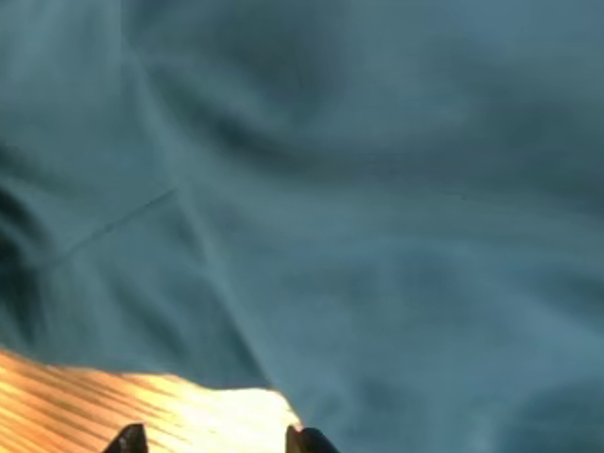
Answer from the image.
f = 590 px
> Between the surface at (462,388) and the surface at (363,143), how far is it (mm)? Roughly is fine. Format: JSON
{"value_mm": 74}
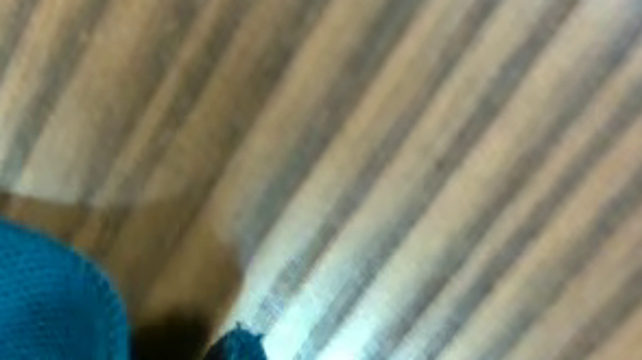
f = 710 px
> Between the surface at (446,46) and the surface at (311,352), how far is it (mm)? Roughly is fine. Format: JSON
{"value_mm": 40}
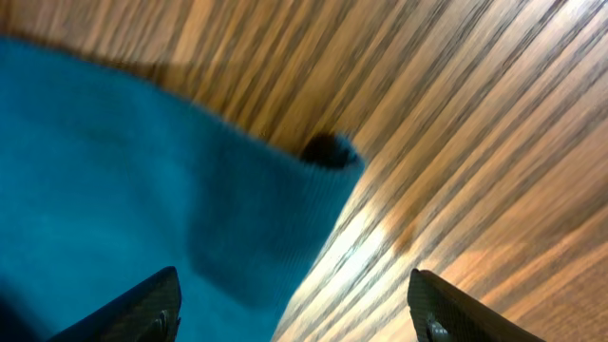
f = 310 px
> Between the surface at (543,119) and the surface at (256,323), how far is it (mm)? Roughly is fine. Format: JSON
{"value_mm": 116}
